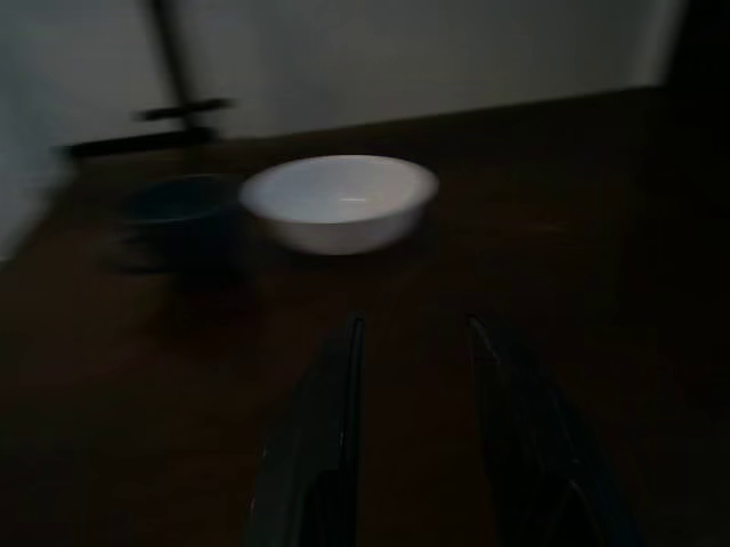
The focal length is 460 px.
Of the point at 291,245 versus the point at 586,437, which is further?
the point at 291,245

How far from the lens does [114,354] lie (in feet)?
0.935

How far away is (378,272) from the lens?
0.349m

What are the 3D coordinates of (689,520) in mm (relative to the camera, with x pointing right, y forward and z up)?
(131, 186, -103)

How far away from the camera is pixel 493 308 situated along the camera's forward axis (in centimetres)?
31.2

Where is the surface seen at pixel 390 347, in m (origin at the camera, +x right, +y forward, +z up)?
(0.015, 0.283, -0.049)

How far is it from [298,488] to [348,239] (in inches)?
11.76

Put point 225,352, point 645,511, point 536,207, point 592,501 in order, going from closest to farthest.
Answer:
point 592,501
point 645,511
point 225,352
point 536,207

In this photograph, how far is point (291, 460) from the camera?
0.215 feet

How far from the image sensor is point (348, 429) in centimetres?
7.1

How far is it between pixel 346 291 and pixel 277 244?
0.296 feet

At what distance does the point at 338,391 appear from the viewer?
76 mm

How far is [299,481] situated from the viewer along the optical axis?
0.203 ft

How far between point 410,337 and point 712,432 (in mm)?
159

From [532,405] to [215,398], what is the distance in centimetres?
21.7

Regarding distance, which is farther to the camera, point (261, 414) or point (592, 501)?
point (261, 414)

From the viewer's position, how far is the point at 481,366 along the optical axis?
9.2 cm

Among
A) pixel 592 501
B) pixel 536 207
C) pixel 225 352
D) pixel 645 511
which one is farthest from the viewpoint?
pixel 536 207

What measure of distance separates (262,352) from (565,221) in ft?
0.951

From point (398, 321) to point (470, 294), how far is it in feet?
0.196

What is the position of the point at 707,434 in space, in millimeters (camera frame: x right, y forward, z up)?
(163, 219, -80)

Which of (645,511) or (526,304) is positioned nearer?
(645,511)

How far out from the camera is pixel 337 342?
0.289 ft
